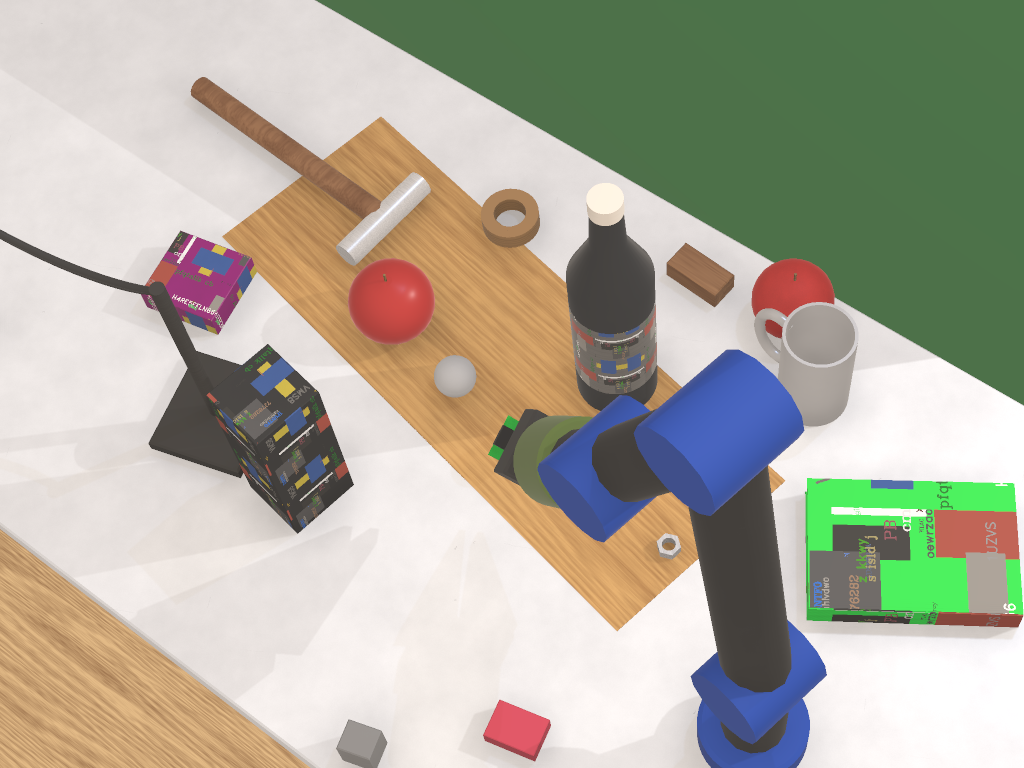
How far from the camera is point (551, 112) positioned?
2430 mm

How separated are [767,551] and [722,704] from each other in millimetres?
224

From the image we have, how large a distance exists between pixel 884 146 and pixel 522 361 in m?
0.55

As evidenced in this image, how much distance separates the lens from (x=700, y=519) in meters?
1.17

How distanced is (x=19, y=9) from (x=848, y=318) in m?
0.99

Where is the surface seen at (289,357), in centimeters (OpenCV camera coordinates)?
(-21.5, -2.6, 174.1)

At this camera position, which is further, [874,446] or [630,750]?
[874,446]

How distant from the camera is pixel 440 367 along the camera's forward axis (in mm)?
1680

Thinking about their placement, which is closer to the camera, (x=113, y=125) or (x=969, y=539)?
(x=969, y=539)

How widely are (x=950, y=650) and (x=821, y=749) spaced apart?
5.65 inches

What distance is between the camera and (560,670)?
1.57m

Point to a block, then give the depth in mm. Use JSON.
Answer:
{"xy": [361, 745], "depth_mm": 1513}

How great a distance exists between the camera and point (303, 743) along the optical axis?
5.107 ft

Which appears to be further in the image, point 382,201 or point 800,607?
point 382,201

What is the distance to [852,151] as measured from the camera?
2.04 meters

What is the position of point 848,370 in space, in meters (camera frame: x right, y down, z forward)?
(0.296, -0.012, 1.587)

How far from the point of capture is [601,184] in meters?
1.44

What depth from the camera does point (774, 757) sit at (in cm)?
148.1
